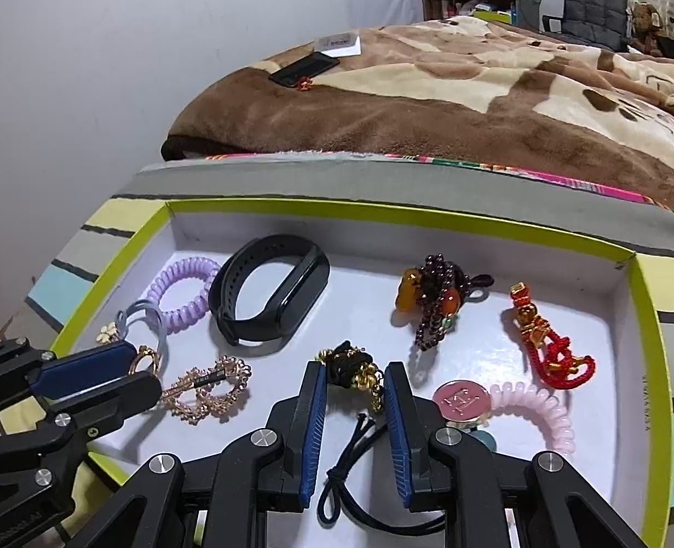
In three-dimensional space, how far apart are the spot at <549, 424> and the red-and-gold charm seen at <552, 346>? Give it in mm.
31 millimeters
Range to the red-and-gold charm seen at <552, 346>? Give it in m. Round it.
0.11 meters
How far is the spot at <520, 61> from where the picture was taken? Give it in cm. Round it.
58 centimeters
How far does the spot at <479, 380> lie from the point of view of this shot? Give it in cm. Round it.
12 centimeters
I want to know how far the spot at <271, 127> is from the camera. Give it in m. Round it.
0.52 meters
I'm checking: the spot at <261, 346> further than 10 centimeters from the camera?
Yes
